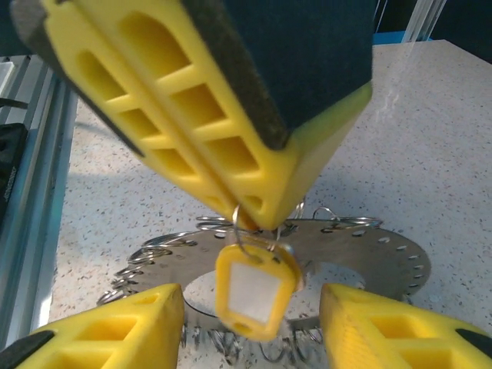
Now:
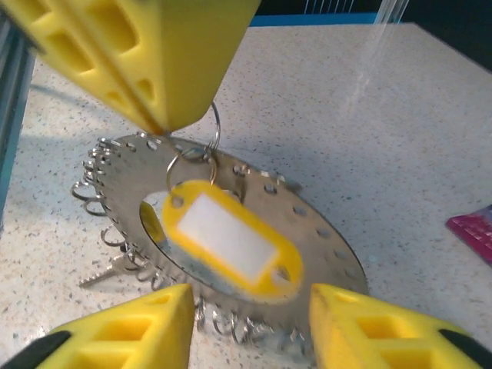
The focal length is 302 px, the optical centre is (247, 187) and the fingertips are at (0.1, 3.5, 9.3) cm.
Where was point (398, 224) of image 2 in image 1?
[458, 259]
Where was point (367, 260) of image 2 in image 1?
[428, 300]
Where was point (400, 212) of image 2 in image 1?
[458, 245]
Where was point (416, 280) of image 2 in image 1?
[487, 324]
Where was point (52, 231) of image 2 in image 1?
[103, 273]
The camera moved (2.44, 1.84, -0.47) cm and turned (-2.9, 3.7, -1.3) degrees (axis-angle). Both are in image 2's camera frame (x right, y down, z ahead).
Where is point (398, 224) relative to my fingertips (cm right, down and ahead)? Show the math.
In image 1: (458, 259)
Lens distortion: small
Without the rotation = (458, 259) rotated by (2.9, -3.7, 1.3) degrees = (427, 245)
Shift in x = 427 - 398 = 29 px
Pixels from centre = 427 - 247 = 180 px
Depth = (focal length * move right - pixels from centre * move ahead) / shift = (302 * 2.44 - 180 * (-0.47)) / 29 = (736.88 - (-84.6)) / 29 = 821.48 / 29 = 28.3 cm
Right of the camera ~ 14.3 cm
Down from the camera ~ 3.5 cm
Offset = (right, down, depth) - fingertips = (14.3, 3.5, 28.3) - (0.1, 3.5, 9.3) = (14.2, 0.0, 19.0) cm
Between the fingers? no
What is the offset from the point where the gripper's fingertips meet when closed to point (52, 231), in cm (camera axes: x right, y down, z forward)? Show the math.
In image 1: (103, 273)
Lens distortion: small
Without the rotation = (103, 273) rotated by (2.9, -3.7, 1.3) degrees = (79, 256)
Shift in x = 79 - 52 = 27 px
Pixels from centre = 79 - 247 = -168 px
Depth = (focal length * move right - pixels from centre * move ahead) / shift = (302 * 2.44 - (-168) * (-0.47)) / 27 = (736.88 - 78.96) / 27 = 657.92 / 27 = 24.4 cm
Right of the camera ~ -15.9 cm
Down from the camera ~ 3.6 cm
Offset = (right, down, depth) - fingertips = (-15.9, 3.6, 24.4) - (0.1, 3.5, 9.3) = (-16.0, 0.1, 15.1) cm
Between the fingers? no
